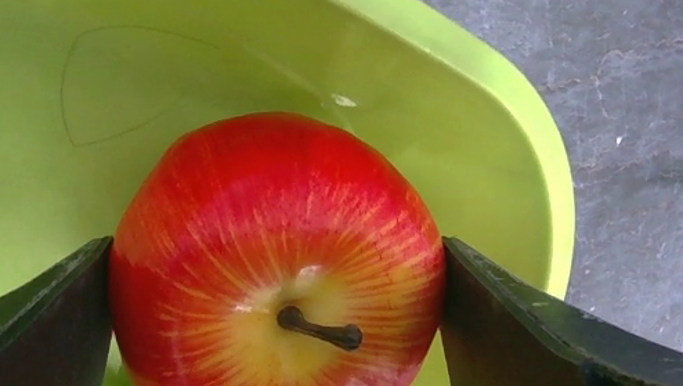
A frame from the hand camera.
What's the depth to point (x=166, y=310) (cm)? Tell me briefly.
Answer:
It's about 11.3 centimetres away.
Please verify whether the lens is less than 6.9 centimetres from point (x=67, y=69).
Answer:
No.
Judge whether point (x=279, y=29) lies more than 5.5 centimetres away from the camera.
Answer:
Yes.
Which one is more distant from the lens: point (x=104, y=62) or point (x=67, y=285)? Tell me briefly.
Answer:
Point (x=104, y=62) is deeper.
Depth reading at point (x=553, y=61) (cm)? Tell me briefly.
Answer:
Estimated at 28.7 centimetres.
